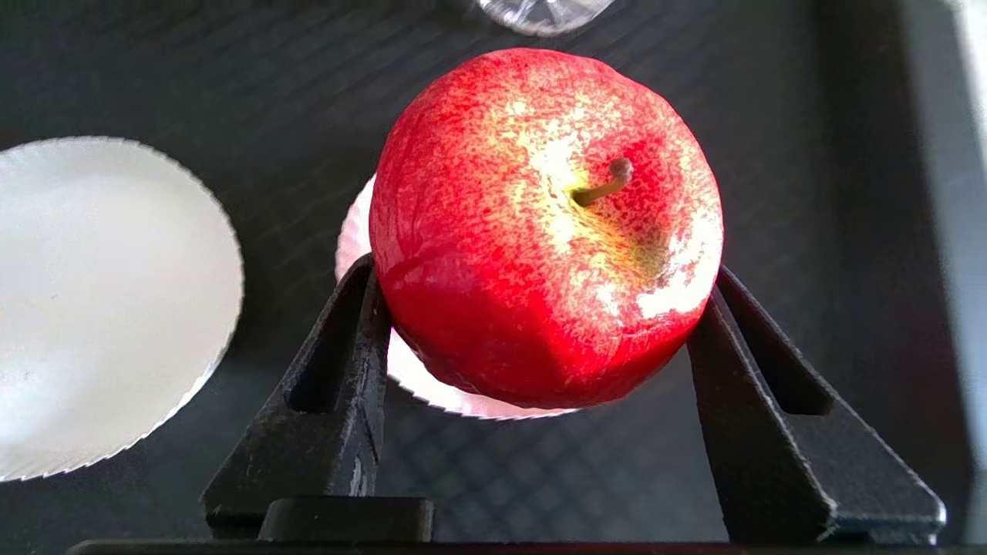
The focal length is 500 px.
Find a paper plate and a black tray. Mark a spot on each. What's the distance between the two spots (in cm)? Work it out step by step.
Paper plate: at (121, 267), depth ~ 16.5 cm
Black tray: at (265, 91), depth ~ 18.9 cm
Offset in the image plane ~ 7.8 cm
Depth offset = 18.9 - 16.5 = 2.4 cm
Straight-line distance = sqrt(offset in the image plane**2 + depth offset**2) = sqrt(7.8**2 + 2.4**2) = 8.2 cm
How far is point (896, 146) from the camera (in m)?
0.179
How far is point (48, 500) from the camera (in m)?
0.146
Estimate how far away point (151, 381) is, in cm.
15.3
